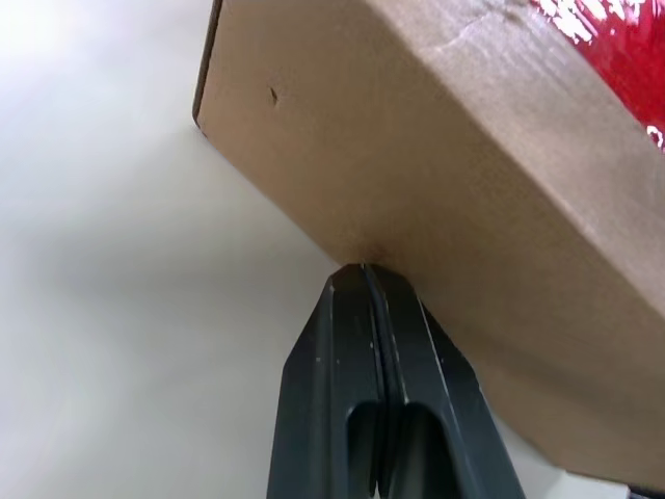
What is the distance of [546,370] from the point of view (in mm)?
84

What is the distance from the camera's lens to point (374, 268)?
7.9 centimetres

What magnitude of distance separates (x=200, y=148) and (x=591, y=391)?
10.7cm

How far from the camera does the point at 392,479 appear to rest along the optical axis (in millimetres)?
62

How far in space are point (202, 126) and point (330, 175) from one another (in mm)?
44

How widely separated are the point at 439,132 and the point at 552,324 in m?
0.040

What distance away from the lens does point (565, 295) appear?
0.215 ft

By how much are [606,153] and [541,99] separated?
0.014 m

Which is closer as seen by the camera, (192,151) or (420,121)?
(420,121)

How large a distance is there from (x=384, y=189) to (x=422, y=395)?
0.035 m

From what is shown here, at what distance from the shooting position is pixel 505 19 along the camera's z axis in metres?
0.062

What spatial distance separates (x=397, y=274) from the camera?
7.7 centimetres

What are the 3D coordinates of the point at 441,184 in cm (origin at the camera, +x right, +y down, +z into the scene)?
(1.8, -1.1, 6.5)

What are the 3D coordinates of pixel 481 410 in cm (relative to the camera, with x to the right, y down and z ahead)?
(2.2, 2.3, 5.8)

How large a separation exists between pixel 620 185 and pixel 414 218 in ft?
0.107

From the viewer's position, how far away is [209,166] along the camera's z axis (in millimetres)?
109

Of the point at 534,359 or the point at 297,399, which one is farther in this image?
the point at 534,359

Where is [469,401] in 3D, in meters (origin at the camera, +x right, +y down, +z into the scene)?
(0.020, 0.021, 0.059)

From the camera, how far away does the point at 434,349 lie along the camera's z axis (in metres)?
0.064

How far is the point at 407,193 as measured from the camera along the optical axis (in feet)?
0.230

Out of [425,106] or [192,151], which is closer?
[425,106]
